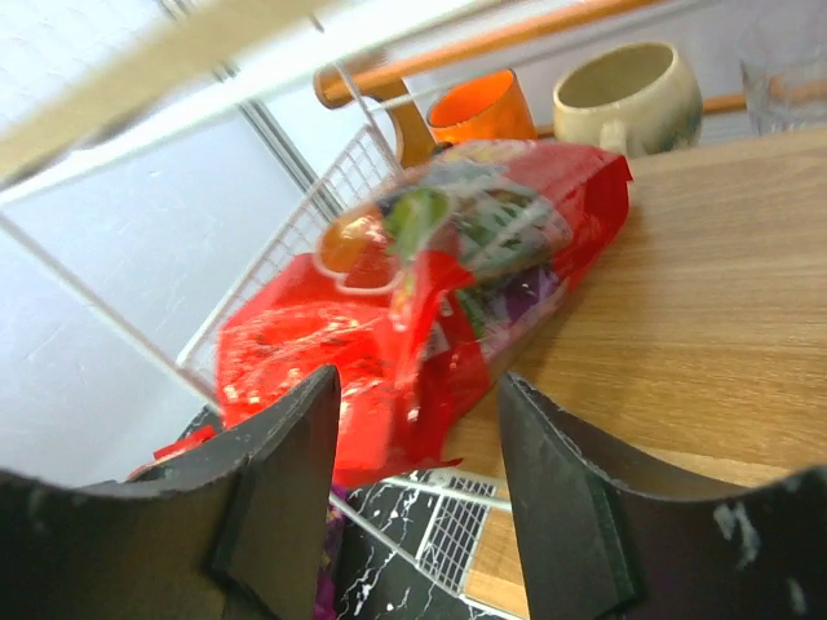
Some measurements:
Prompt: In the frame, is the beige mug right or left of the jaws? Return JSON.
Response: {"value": "right"}

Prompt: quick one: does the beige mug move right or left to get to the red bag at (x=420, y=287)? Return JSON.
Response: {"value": "left"}

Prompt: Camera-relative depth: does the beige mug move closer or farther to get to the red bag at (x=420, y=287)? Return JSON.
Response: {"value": "closer"}

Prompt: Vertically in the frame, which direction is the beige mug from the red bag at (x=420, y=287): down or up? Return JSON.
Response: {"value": "up"}

